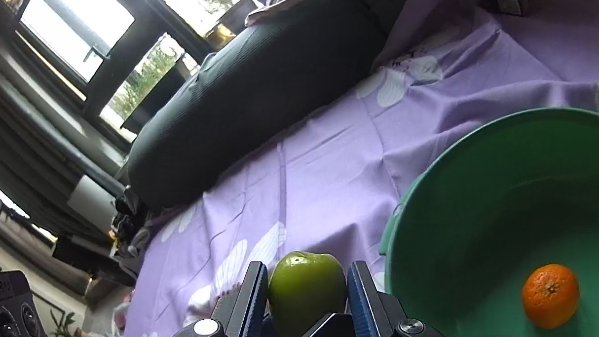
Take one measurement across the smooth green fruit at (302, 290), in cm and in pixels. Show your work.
Real size ≈ 3.3 cm
Endpoints: (270, 311), (341, 266)
Size in pixels = √((341 − 270)² + (311 − 266)²) = 84 px
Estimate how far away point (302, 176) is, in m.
0.464
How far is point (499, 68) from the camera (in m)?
0.316
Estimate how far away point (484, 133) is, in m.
0.199
